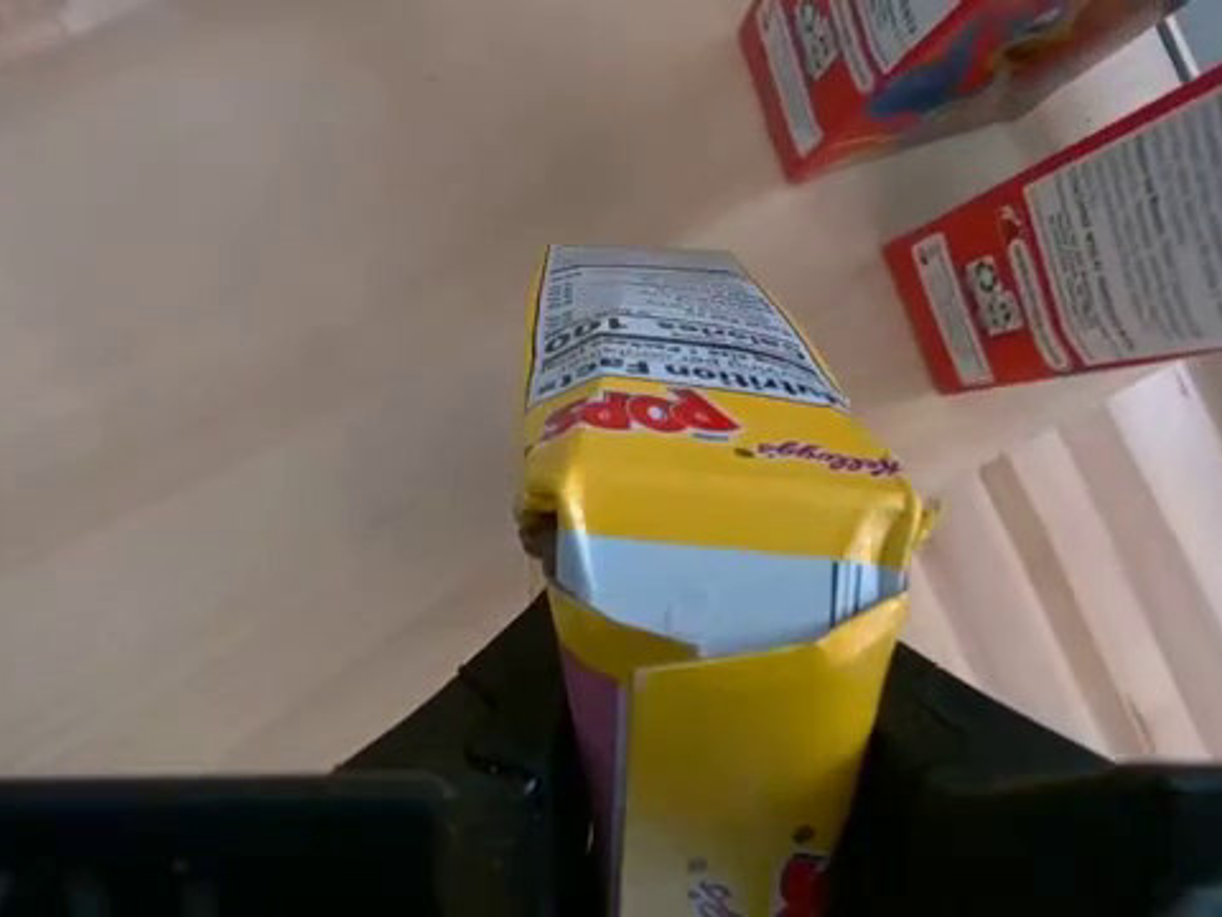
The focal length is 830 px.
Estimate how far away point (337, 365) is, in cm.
20.1
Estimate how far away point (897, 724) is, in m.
0.07
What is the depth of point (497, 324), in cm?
20.6
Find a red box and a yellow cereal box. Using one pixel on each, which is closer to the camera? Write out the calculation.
Red box: pixel (1192, 238), depth: about 12.3 cm
Yellow cereal box: pixel (724, 513), depth: about 6.4 cm
Compare the depths: 6.4 < 12.3
Answer: yellow cereal box
